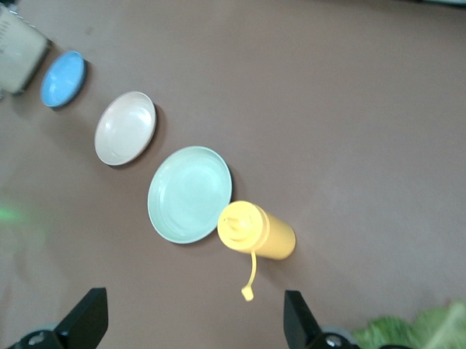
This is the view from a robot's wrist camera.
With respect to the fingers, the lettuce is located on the right.
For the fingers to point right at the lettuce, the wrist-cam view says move down.
